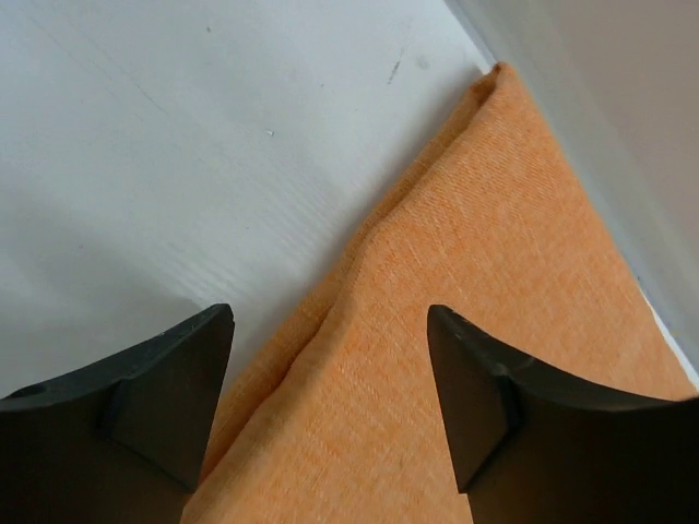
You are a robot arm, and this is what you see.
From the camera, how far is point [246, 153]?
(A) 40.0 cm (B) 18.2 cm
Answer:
B
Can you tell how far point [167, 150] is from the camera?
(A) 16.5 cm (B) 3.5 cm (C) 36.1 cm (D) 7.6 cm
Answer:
A
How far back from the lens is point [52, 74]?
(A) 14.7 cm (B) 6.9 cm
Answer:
A
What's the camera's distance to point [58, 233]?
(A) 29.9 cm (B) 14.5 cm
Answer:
B
